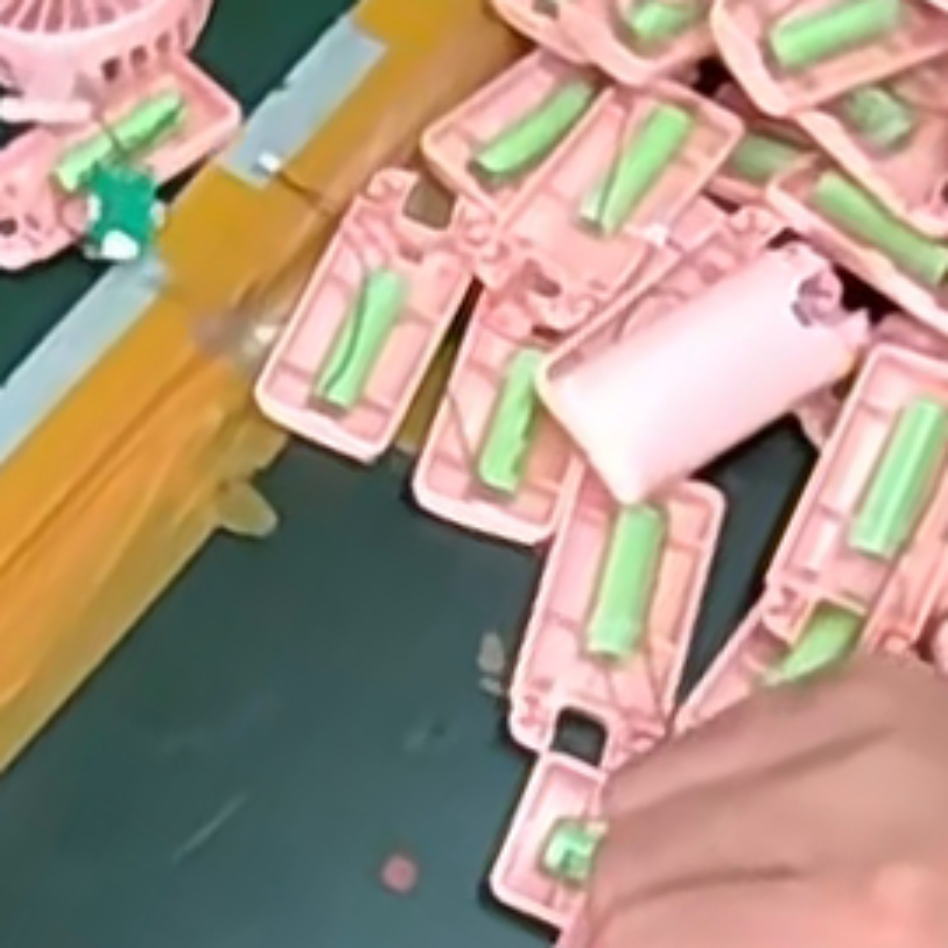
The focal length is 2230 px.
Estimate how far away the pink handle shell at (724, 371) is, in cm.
67.2
